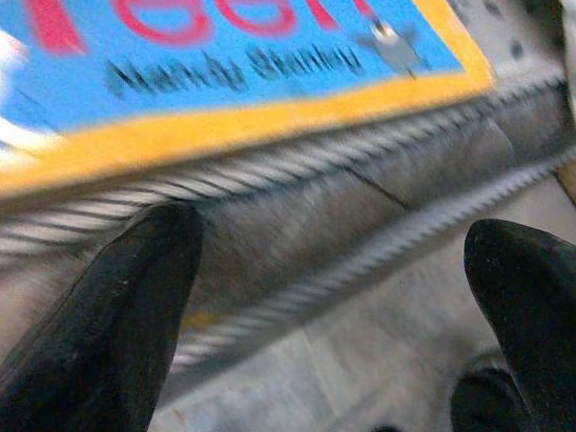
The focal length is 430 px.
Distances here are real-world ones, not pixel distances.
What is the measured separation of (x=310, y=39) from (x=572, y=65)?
0.107 m

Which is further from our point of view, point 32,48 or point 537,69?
point 537,69

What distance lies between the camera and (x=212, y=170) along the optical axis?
100mm

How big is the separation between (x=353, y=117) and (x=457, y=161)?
0.058 meters

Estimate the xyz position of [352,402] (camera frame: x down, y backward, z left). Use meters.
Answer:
(0.245, -0.560, -0.086)

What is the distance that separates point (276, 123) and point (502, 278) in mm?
61

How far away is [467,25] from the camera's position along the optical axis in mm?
150

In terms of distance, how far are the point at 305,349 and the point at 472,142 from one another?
1.526 ft

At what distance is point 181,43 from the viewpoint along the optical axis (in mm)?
101

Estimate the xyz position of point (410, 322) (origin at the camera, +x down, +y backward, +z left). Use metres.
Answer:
(0.154, -0.610, -0.178)

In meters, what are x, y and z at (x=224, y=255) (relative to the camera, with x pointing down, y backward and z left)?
(0.011, -0.117, 0.017)

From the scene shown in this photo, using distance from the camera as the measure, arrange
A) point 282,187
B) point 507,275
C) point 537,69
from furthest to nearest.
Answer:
1. point 537,69
2. point 282,187
3. point 507,275

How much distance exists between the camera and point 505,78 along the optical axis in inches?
5.77

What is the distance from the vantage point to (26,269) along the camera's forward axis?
91 mm

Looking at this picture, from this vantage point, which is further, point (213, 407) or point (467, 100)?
point (213, 407)

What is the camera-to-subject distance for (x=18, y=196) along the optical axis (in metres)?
0.081

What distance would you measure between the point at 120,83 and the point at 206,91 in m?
0.018

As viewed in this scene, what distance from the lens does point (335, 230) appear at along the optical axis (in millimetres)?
130

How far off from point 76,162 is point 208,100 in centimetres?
3.1

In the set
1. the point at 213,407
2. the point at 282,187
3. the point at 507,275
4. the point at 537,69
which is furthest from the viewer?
the point at 213,407

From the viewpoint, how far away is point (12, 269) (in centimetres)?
8.9

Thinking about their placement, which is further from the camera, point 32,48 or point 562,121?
point 562,121

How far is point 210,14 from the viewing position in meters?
0.106
